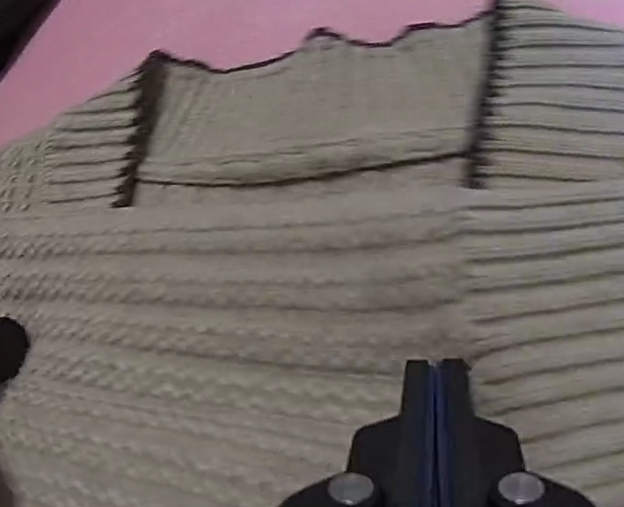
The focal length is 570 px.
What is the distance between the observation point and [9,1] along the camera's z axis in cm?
31.9

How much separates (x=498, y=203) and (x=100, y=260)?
0.117 m

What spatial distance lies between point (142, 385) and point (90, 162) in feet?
0.349

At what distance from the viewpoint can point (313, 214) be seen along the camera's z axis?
0.142 meters

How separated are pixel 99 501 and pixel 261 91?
0.144 metres

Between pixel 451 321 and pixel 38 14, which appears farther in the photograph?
pixel 38 14

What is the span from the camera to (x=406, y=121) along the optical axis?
0.165 metres

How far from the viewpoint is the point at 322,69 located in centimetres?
19.2

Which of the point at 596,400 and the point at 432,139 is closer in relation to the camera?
the point at 596,400

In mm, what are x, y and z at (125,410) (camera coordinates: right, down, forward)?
(-50, 41, 139)

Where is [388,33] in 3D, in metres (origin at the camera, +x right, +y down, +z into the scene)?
(0.027, -0.083, 0.201)

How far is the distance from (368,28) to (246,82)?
0.169 feet

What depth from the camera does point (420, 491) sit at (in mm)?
81

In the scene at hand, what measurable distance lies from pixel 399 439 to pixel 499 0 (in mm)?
145

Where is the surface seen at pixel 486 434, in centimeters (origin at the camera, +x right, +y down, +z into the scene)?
(2.9, 3.2, 9.1)

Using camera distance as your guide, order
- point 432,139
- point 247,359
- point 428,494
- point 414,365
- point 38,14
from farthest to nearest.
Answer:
1. point 38,14
2. point 432,139
3. point 247,359
4. point 414,365
5. point 428,494

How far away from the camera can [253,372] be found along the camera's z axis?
5.24 inches

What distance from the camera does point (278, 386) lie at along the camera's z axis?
5.10 inches

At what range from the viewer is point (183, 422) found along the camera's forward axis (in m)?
0.132

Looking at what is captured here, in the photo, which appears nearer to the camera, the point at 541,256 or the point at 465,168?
the point at 541,256

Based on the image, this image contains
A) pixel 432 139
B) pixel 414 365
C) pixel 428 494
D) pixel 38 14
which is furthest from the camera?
pixel 38 14

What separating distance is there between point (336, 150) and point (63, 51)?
231 mm

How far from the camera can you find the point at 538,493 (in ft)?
0.238
